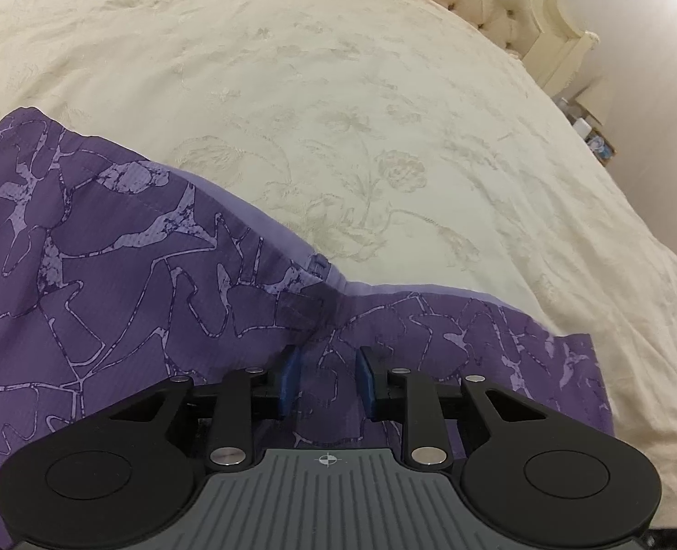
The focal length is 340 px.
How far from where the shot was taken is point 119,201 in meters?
0.120

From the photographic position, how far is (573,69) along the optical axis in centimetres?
101.1

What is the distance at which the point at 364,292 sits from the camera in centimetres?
16.3

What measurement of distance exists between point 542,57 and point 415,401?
1.657 meters

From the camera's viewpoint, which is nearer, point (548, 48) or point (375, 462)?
point (375, 462)

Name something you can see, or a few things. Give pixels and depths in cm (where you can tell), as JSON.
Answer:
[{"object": "purple patterned garment", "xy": [116, 287], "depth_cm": 10.9}, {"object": "tufted cream headboard", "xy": [509, 5]}, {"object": "cream embroidered bedspread", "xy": [376, 109]}]

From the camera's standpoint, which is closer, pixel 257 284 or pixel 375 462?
pixel 375 462

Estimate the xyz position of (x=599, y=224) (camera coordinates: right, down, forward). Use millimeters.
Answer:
(355, -71, 356)

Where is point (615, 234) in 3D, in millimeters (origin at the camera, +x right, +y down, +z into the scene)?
(394, -60, 358)

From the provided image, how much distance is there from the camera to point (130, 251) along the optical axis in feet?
0.383

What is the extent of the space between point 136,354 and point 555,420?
0.131 m

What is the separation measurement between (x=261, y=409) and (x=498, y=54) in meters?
1.271

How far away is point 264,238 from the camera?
0.477ft

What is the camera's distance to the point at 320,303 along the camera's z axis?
152 millimetres

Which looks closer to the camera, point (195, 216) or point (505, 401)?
point (505, 401)

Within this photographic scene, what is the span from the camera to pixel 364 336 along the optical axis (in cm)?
15.0

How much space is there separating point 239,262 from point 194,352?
42 millimetres

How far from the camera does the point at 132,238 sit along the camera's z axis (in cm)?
11.9
